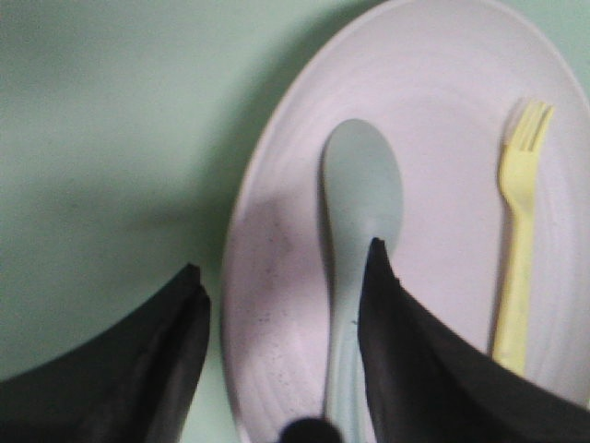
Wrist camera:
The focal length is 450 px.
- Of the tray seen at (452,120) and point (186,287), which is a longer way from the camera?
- The tray seen at (452,120).
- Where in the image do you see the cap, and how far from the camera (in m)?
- Not in this picture.
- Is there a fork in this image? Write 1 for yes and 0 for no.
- 1
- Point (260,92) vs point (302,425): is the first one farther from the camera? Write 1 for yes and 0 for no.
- 1
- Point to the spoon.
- (361,185)
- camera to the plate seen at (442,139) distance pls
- 0.218 meters.
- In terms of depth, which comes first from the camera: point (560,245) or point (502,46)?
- Point (502,46).
